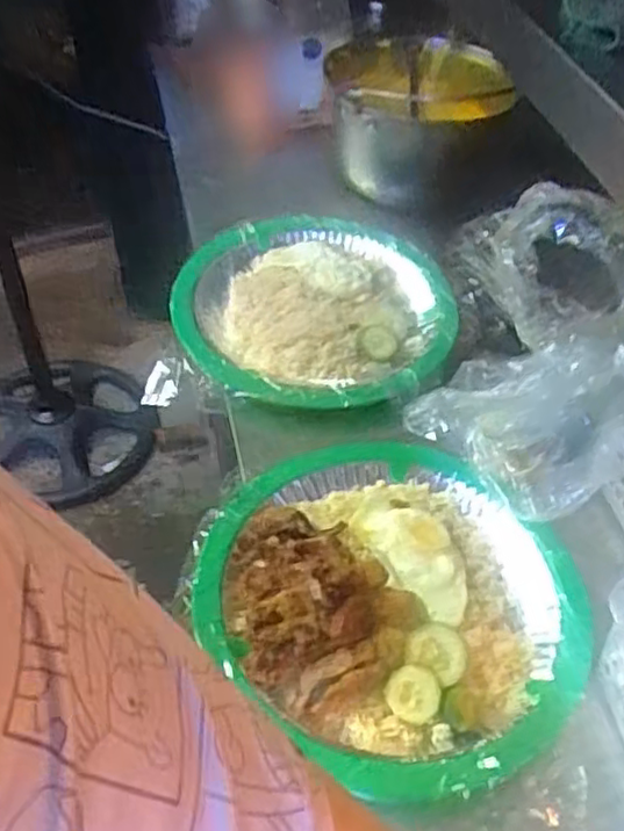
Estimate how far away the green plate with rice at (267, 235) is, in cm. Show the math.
Edges: (169, 313), (459, 313)
True size ≈ 27.0 cm
Apparent size = 459 − 169 = 290 px
Focal length ≈ 780 px
Depth = focal length × true size ÷ apparent size = 780 × 27.0 ÷ 290 = 72.6 cm
